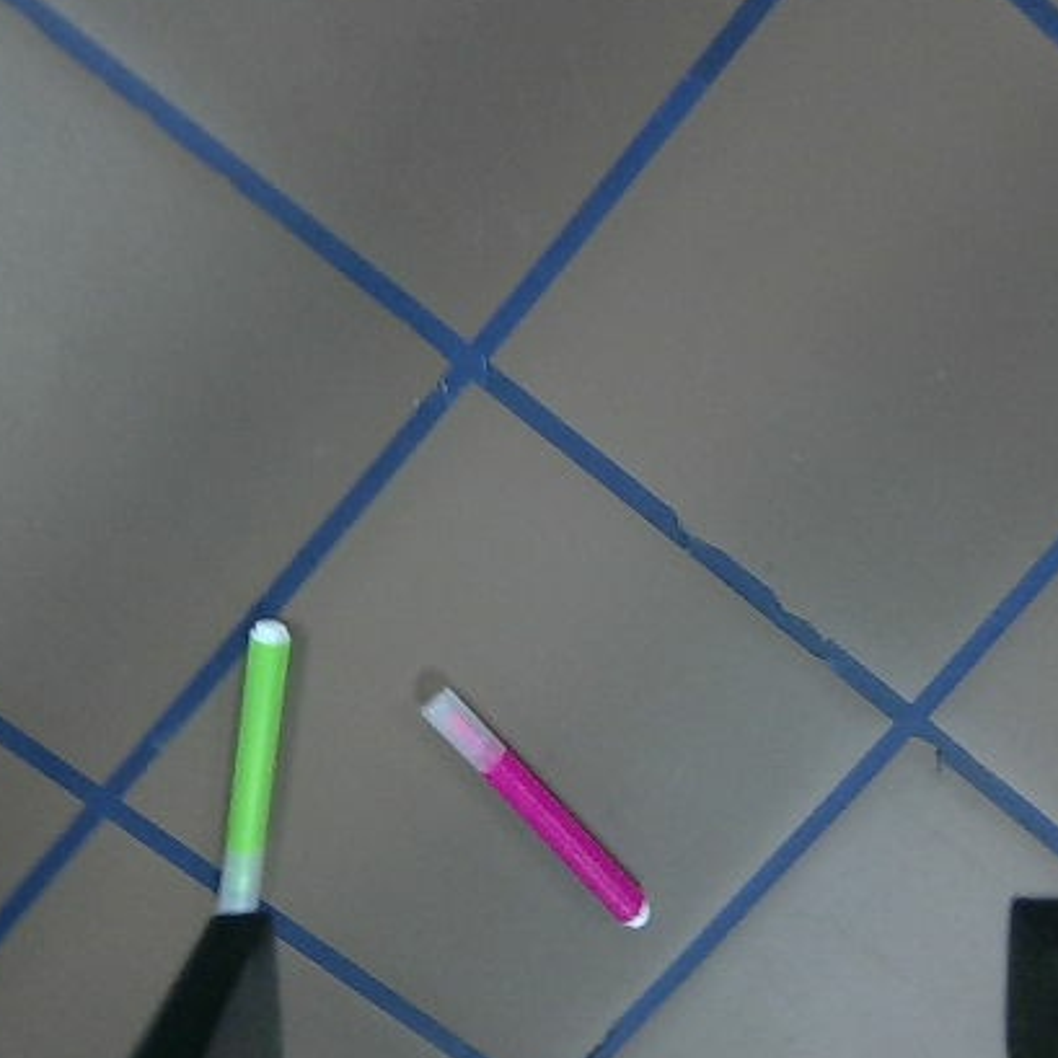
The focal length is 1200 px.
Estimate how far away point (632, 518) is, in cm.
48.5
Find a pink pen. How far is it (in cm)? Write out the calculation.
Position in the image: (534, 805)
Endpoints: (433, 695), (648, 923)
Apparent size = √((648 - 433)² + (923 - 695)²) = 313 px
Real size ≈ 13.8 cm
Depth = focal length · real size / apparent size = 1200 · 13.8 / 313 = 52.9 cm
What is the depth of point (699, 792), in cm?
51.0
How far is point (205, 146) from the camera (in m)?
0.45
